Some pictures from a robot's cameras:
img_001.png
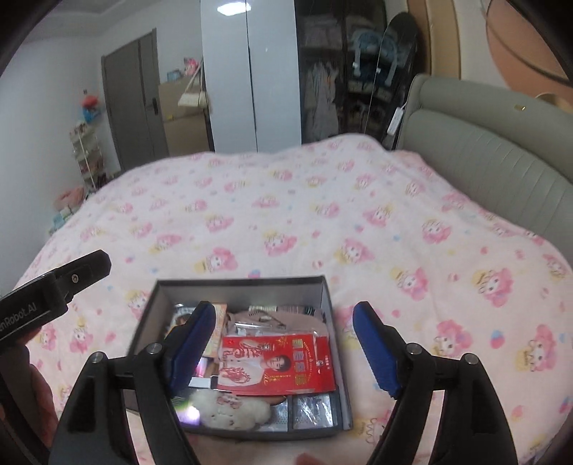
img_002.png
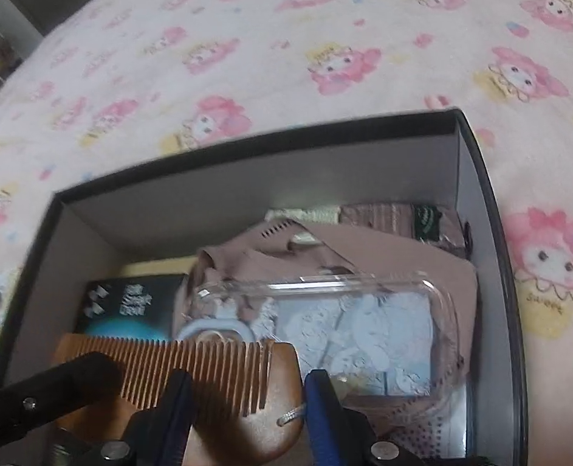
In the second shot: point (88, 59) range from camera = 0.68 metres
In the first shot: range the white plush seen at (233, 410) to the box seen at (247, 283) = 0.20 metres
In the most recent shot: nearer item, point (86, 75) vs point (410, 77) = point (410, 77)
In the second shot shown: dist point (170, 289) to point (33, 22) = 3.04 metres
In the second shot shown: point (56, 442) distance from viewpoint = 0.21 metres
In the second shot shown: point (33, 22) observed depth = 2.05 metres
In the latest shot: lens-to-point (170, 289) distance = 0.25 metres
